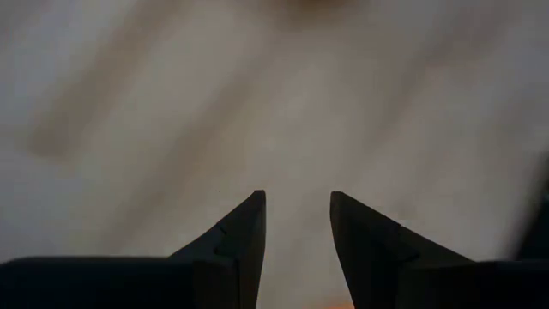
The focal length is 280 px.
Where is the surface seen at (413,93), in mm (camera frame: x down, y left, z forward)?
(-65, -140, 283)

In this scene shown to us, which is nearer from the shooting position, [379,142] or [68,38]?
[68,38]

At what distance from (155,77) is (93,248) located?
0.449ft

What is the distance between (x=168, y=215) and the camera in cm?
21.9

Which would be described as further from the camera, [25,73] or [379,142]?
[379,142]

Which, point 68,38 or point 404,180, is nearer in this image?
point 68,38

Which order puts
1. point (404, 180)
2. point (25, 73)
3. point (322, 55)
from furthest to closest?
point (404, 180)
point (322, 55)
point (25, 73)

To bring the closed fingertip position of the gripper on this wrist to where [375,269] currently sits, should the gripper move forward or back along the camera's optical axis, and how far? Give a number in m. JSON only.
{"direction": "back", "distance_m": 0.040}

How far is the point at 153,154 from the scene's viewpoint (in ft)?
0.71

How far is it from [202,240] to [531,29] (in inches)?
17.56

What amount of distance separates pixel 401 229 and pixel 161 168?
0.19 meters

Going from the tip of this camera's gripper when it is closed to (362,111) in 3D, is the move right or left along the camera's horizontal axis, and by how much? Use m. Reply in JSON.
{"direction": "right", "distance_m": 0.072}

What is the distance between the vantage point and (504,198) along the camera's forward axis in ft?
1.05

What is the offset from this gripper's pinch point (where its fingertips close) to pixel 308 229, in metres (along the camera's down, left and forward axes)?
(0.047, -0.019, 0.142)

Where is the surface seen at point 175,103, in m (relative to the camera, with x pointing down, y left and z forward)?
(-0.043, 0.080, 0.220)

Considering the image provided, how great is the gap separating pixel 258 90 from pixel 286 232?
4.96 inches

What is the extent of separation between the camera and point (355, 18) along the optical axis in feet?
0.86

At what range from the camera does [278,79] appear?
0.797 ft

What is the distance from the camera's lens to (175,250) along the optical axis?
0.722 ft

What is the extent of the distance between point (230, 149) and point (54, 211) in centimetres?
13.4

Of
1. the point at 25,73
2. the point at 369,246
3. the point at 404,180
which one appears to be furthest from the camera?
the point at 404,180

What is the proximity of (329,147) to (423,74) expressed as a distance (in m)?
0.13

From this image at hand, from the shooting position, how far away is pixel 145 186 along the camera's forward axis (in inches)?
8.42

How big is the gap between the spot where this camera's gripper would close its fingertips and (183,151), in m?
0.14

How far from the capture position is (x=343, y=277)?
26.2cm

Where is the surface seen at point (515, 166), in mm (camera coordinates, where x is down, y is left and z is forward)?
(11, -280, 323)

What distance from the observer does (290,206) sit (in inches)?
9.72
